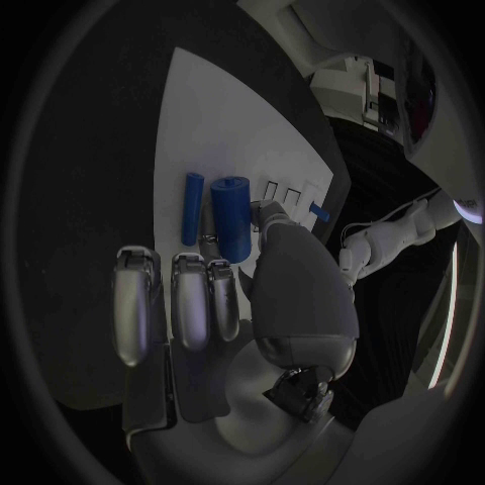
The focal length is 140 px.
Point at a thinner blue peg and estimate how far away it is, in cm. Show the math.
Position in the image: (193, 207)
Edges: (182, 208), (201, 210)
Size in the image = sqrt((201 - 182)^2 + (210 - 208)^2) = 19 px
Real size ≈ 1.5 cm
Distance from the camera = focal length * real size / size in the image = 140 * 1.5 / 19 = 11.1 cm
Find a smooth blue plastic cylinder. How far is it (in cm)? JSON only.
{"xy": [229, 216], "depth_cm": 11.0}
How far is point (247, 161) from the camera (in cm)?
13.2
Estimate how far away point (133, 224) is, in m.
0.090
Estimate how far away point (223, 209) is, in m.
0.108
